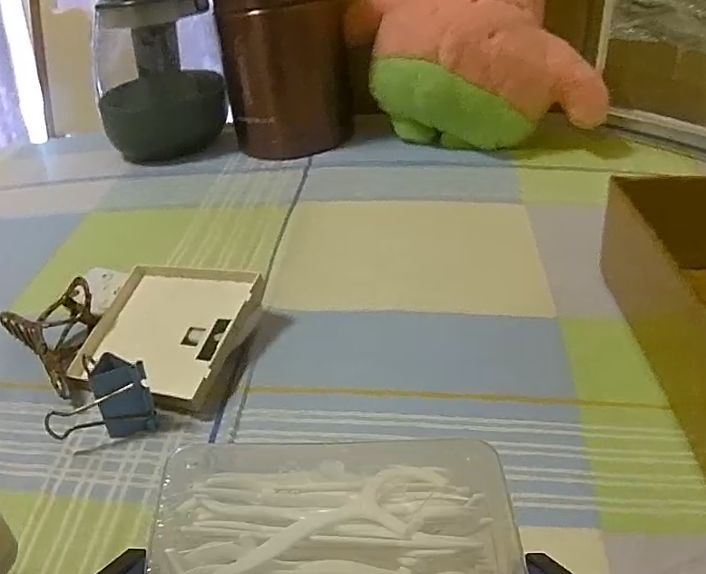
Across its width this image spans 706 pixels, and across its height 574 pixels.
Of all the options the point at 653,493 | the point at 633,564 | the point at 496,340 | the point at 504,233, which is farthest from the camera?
the point at 504,233

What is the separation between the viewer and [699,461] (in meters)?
0.266

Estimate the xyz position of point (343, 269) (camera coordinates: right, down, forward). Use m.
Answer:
(-0.006, -0.011, 0.426)

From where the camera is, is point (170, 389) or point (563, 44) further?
point (563, 44)

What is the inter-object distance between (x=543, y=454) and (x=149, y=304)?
231mm

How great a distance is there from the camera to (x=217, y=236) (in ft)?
1.571

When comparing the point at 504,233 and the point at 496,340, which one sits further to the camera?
the point at 504,233

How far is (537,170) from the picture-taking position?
53.8 centimetres

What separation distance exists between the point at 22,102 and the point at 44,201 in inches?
45.65

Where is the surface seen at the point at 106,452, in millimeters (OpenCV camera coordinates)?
(-117, 76, 302)

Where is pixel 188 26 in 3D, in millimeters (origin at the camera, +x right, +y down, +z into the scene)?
(-149, -247, 593)

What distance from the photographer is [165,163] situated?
2.013ft

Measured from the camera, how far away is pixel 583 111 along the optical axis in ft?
1.741

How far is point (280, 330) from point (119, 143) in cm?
34.1

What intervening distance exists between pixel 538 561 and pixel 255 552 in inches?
2.17

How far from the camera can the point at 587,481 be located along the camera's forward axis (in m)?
0.267

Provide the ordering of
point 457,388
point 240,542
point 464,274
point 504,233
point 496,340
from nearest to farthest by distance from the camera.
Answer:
point 240,542 < point 457,388 < point 496,340 < point 464,274 < point 504,233

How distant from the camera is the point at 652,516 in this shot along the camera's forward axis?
24.8 centimetres

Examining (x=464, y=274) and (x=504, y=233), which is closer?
(x=464, y=274)

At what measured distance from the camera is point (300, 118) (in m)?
0.582

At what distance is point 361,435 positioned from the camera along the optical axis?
0.984 ft

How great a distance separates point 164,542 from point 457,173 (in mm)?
455

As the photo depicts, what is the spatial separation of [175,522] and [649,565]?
0.188 m
